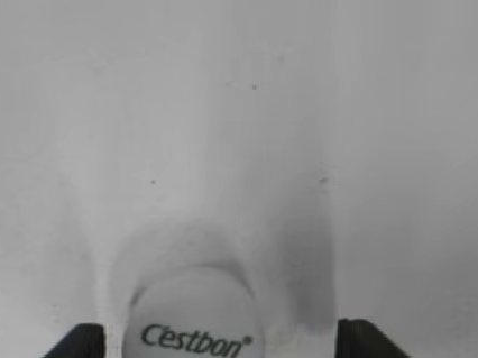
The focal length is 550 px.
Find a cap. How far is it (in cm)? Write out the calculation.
Position in the image: (190, 354)
Edge pixels: (122, 339), (264, 339)
Size in pixels = 264 − 122 = 142 px
Real size ≈ 2.8 cm
Depth = focal length × real size / size in pixels = 550 × 2.8 / 142 = 10.8 cm
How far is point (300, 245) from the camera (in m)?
0.114
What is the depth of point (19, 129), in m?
0.108
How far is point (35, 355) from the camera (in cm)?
12.1
